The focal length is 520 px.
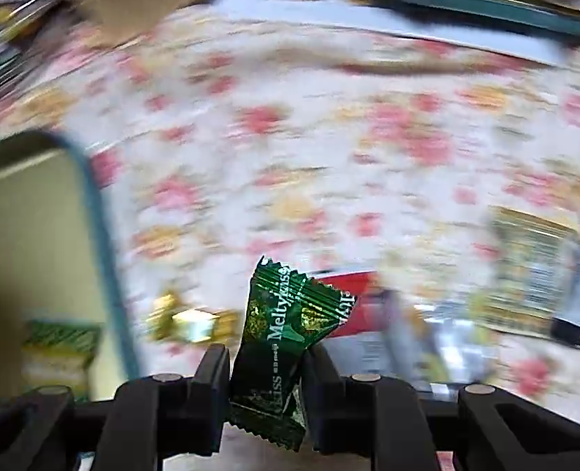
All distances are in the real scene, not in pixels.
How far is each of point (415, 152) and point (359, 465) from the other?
0.624ft

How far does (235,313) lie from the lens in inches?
11.86

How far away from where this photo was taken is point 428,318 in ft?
0.959

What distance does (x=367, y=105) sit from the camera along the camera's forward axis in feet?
1.077

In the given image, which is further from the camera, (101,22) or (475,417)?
(101,22)

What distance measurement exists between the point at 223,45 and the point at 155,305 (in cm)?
16.8

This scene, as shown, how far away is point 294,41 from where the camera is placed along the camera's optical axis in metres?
0.316

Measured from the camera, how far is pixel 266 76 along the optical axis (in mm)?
331

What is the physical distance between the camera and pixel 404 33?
1.046ft

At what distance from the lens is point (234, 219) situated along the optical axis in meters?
0.317

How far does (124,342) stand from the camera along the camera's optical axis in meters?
0.289

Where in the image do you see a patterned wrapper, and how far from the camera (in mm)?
(528, 270), 273 mm

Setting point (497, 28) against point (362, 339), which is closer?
point (362, 339)

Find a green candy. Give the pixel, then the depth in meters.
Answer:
(280,337), 0.139 meters

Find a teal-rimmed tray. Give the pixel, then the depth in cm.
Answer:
(536,11), 28.6 cm

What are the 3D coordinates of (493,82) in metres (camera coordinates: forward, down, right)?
(0.324, -0.102, 0.138)

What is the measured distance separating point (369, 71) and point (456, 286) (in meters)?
0.151

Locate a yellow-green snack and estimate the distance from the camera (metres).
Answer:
(61, 350), 0.291 metres

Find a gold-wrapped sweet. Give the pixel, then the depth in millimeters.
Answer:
(180, 321), 299 millimeters

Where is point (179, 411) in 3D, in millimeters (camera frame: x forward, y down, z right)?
(93, 33, -20)

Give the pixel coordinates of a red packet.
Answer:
(363, 307)

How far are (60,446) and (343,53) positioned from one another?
0.296 m

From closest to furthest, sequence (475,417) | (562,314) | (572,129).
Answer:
(475,417) → (562,314) → (572,129)
